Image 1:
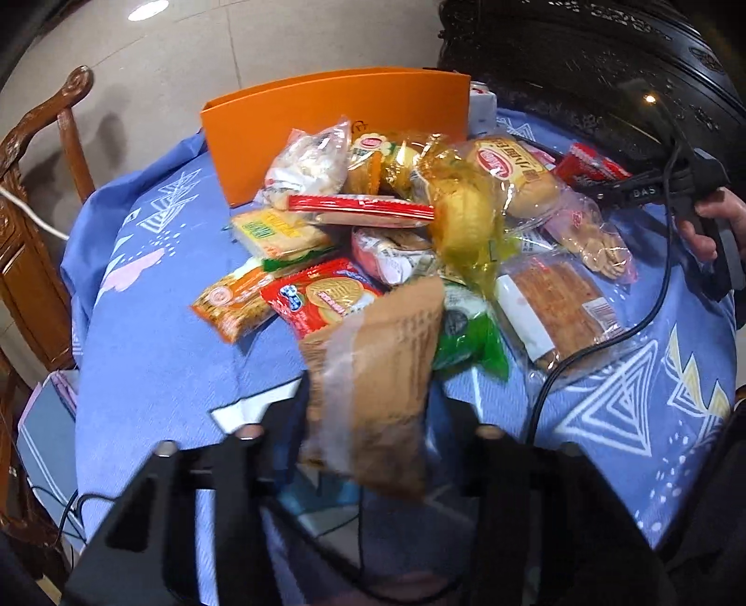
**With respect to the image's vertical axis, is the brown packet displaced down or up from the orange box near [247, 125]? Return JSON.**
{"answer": "down"}

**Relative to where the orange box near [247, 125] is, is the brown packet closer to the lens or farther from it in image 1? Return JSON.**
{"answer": "closer"}

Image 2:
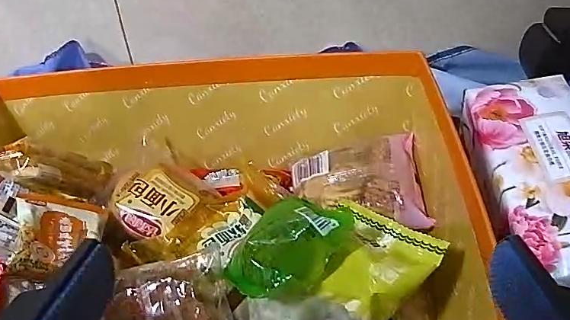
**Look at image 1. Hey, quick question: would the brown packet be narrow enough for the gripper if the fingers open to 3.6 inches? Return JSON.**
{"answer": true}

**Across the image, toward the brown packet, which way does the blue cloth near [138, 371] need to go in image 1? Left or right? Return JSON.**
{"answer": "right"}

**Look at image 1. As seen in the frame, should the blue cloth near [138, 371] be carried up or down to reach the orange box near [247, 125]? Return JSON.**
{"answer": "up"}

